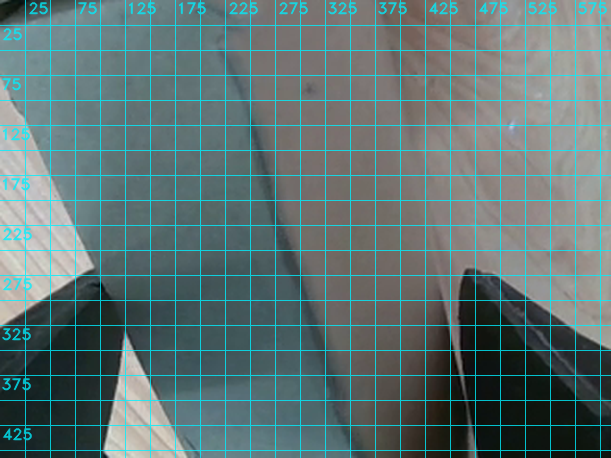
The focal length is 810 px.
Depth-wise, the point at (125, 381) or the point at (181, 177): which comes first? The nearer one is the point at (181, 177).
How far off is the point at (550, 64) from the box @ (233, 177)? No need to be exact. It comes to 13 cm.
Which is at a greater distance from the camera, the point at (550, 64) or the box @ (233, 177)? It would be the point at (550, 64).
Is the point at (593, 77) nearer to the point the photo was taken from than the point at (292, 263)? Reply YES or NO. NO
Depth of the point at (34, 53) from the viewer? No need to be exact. It's roughly 10 cm from the lens.
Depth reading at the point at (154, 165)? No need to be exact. Its depth is about 11 cm.
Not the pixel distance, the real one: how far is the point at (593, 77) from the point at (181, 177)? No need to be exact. 14 cm or so.
